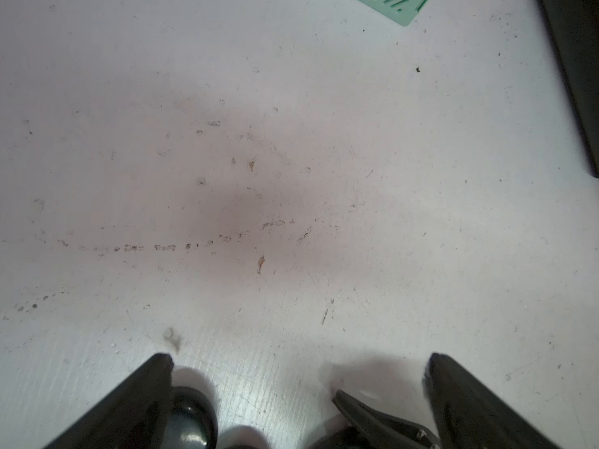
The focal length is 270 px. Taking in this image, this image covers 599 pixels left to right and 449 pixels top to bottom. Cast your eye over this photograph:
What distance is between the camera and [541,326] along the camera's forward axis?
23.1 centimetres

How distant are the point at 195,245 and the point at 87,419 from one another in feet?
0.370

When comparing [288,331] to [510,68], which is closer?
[288,331]

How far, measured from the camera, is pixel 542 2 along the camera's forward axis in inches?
10.19

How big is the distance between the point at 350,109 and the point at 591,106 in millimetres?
223

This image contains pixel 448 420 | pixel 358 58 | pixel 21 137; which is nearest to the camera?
pixel 448 420

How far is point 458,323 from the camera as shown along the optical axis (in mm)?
213

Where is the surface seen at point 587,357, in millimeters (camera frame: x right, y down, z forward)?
(253, 109, 240)

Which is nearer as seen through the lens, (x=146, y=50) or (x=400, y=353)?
(x=146, y=50)

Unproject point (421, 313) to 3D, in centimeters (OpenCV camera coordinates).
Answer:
(9.2, 6.3, 20.6)

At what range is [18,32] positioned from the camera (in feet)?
0.524

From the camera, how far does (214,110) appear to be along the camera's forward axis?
18.2 centimetres

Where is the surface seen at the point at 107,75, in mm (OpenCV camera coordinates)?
(-122, -89, 169)

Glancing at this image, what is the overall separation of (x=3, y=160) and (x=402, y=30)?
0.289m

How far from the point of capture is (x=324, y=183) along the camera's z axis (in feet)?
0.643

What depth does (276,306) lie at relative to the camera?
0.599ft

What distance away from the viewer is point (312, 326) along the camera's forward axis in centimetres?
18.7

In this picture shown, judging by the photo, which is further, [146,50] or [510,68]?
[510,68]

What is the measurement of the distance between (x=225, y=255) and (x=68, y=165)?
10.6 centimetres

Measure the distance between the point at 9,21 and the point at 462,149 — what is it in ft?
1.059

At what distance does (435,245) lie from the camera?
21.3 cm

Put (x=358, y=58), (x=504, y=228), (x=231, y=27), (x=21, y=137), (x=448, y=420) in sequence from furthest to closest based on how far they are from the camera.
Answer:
(x=504, y=228) > (x=358, y=58) > (x=231, y=27) > (x=21, y=137) > (x=448, y=420)

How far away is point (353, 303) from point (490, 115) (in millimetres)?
196
